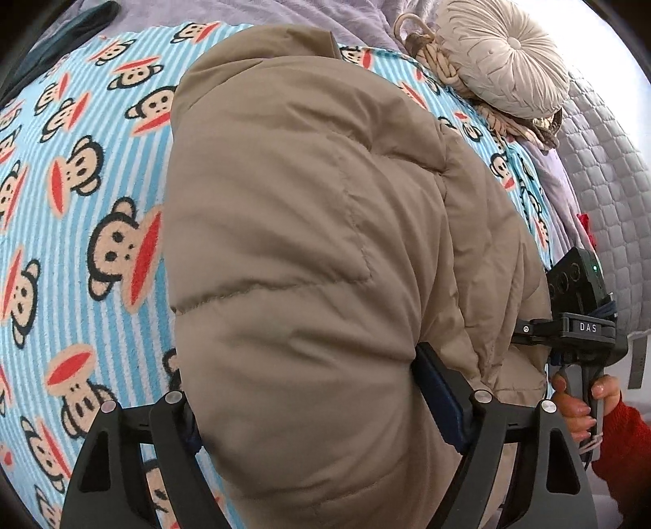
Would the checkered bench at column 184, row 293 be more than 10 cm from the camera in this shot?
I'd need a view that shows the checkered bench, and this one doesn't.
Where in the image can you see a puffy beige padded jacket?
column 309, row 261
